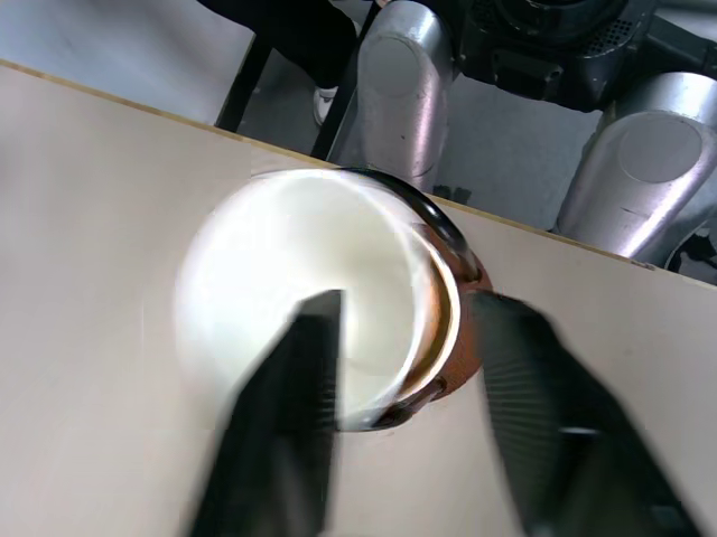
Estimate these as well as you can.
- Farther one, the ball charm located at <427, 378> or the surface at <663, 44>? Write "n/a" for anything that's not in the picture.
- n/a
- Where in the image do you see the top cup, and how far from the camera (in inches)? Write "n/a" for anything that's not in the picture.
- <280, 252>, 6.5 inches
